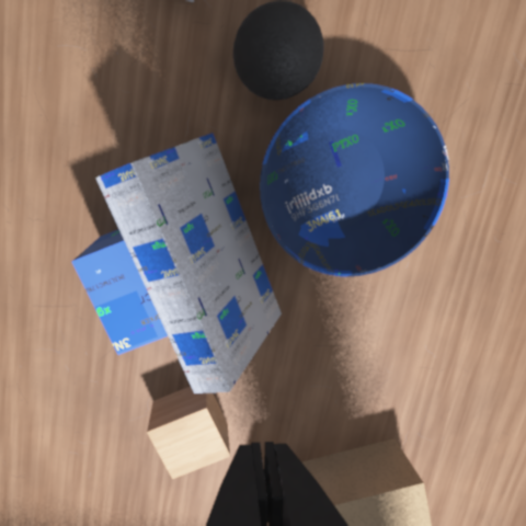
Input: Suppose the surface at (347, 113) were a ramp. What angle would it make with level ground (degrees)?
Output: Roughly 51°
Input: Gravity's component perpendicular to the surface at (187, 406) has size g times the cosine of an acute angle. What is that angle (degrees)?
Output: Roughly 90°
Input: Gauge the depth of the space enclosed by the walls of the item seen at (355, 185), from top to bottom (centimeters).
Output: Roughly 4 centimeters
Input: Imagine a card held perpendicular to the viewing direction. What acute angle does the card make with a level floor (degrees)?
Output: Roughly 16°
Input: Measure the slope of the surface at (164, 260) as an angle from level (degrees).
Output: Roughly 30°
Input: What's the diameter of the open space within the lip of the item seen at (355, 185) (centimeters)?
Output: Roughly 12 centimeters
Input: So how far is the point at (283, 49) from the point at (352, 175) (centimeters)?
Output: Roughly 11 centimeters
